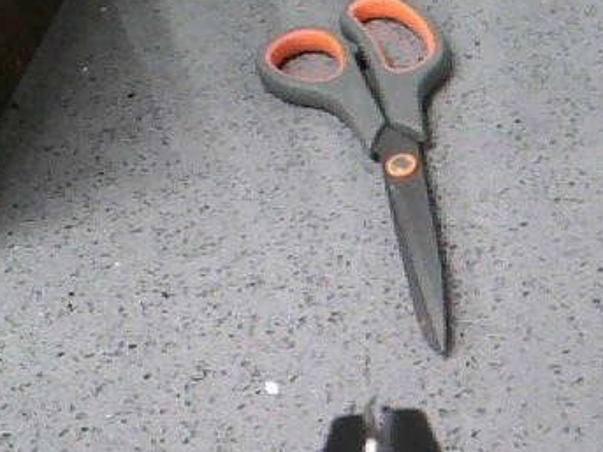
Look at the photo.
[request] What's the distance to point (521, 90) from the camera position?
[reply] Approximately 339 mm
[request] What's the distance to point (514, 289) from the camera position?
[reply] Approximately 267 mm
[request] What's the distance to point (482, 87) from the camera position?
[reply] Approximately 346 mm
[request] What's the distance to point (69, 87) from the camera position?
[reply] Approximately 403 mm
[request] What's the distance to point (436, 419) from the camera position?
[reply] Approximately 240 mm
